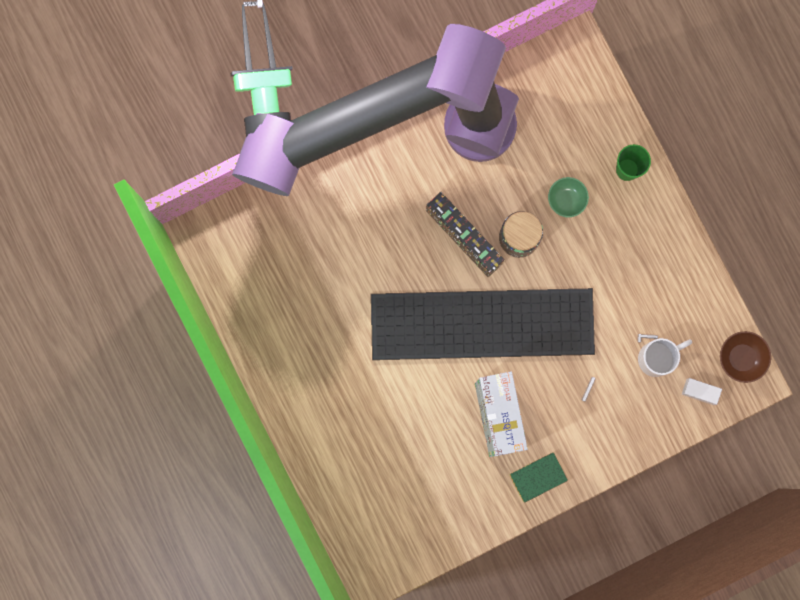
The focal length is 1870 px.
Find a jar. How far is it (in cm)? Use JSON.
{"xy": [520, 234], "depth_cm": 354.7}
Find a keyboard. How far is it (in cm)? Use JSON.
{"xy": [482, 324], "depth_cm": 363.2}
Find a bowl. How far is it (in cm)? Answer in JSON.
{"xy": [745, 357], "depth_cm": 363.7}
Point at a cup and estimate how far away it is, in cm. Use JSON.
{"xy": [632, 162], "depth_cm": 367.1}
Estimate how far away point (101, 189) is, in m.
4.36
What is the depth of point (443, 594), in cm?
427.3
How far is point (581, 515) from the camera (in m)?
4.29
